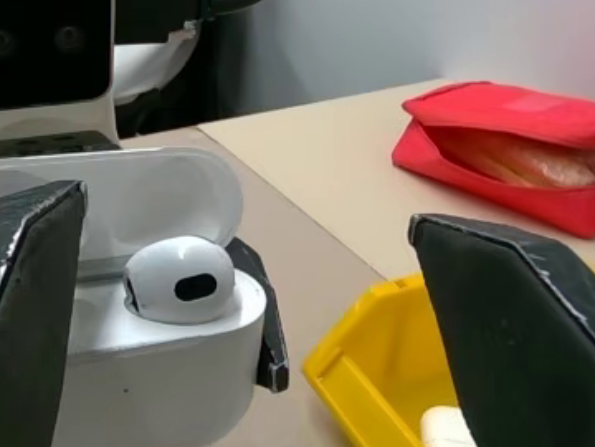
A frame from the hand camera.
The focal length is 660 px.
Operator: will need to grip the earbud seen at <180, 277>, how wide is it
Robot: roughly 0.8 inches
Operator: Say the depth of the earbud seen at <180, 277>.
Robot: The camera is 4.7 inches from the earbud seen at <180, 277>.
